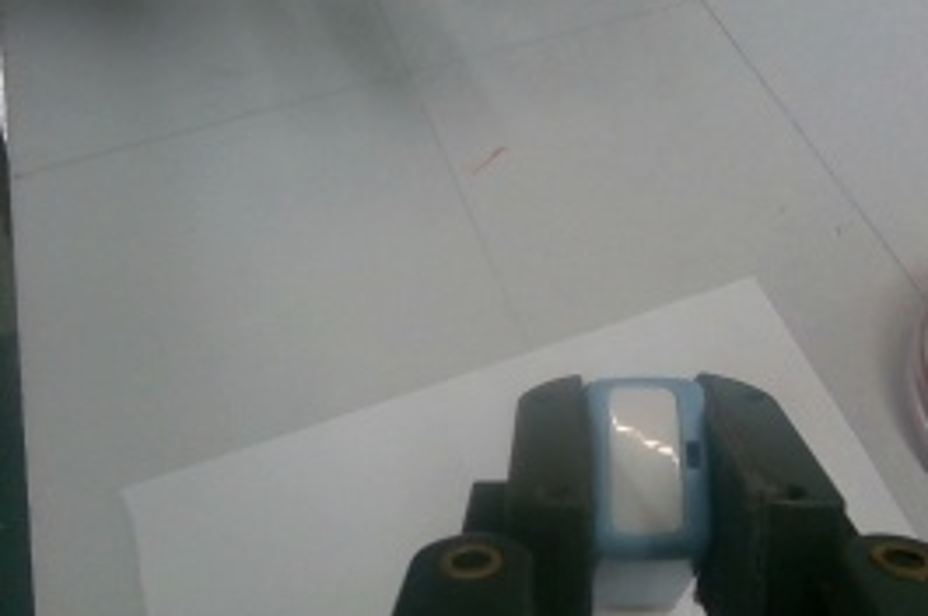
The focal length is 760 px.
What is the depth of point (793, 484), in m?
0.077
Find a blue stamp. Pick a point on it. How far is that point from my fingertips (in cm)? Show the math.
Where the fingertips would meet: at (632, 442), depth ≈ 11.2 cm
Blue stamp: at (642, 467), depth ≈ 9.0 cm
Ahead = object depth - fingertip depth = 9.0 - 11.2 = -2.2 cm
Right of the fingertips ≈ -0.1 cm
Down from the fingertips ≈ 0.2 cm
Distance = sqrt(ahead^2 + right^2 + down^2) = sqrt((-2.2)^2 + (-0.1)^2 + 0.2^2) = 2.2 cm
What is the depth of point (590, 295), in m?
0.179
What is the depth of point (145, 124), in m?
0.204
